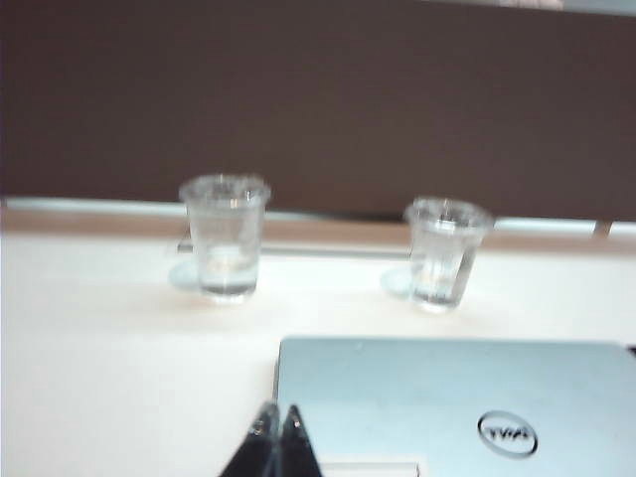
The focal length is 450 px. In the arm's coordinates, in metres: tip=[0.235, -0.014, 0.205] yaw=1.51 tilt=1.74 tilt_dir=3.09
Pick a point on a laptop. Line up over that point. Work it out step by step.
Laptop: at (484, 407)
Spot straight below the gripper: below the picture
Error right in the picture ≈ 0.133 m
Error up in the picture ≈ 0.204 m
Picture right, in the arm's axes = (cos(yaw), sin(yaw)) = (cos(1.51), sin(1.51)) = (0.061, 0.998)
Picture up, in the arm's axes = (-sin(yaw), cos(yaw)) = (-0.998, 0.061)
Move = error right × picture right + error up × picture up = 0.133 × (0.061, 0.998) + 0.204 × (-0.998, 0.061) = (-0.195, 0.145) m
Goal = tip + move = (0.235, -0.014) + (-0.195, 0.145) = (0.040, 0.131) m
Distance to move = √((-0.195)² + 0.145²) = 0.243 m
Lined up to begin with (within 0.02 m)? 0.243 ≥ 0.02, so no
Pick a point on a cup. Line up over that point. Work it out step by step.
Cup: at (226, 204)
Spot straight below the gripper: below the picture
Error right in the picture ≈ -0.092 m
Error up in the picture ≈ 0.357 m
Picture right, in the arm's axes = (cos(yaw), sin(yaw)) = (cos(1.51), sin(1.51)) = (0.061, 0.998)
Picture up, in the arm's axes = (-sin(yaw), cos(yaw)) = (-0.998, 0.061)
Move = error right × picture right + error up × picture up = -0.092 × (0.061, 0.998) + 0.357 × (-0.998, 0.061) = (-0.362, -0.070) m
Goal = tip + move = (0.235, -0.014) + (-0.362, -0.070) = (-0.127, -0.084) m
Distance to move = √((-0.362)² + (-0.070)²) = 0.369 m
Lined up to begin with (within 0.02 m)? 0.369 ≥ 0.02, so no
